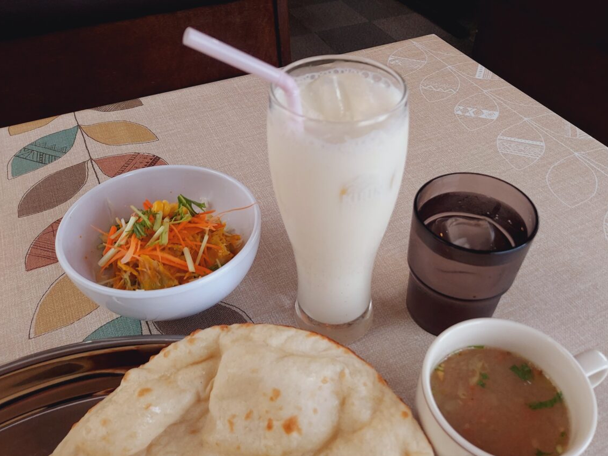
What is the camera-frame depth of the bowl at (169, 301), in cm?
34.1
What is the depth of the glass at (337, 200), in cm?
28.7
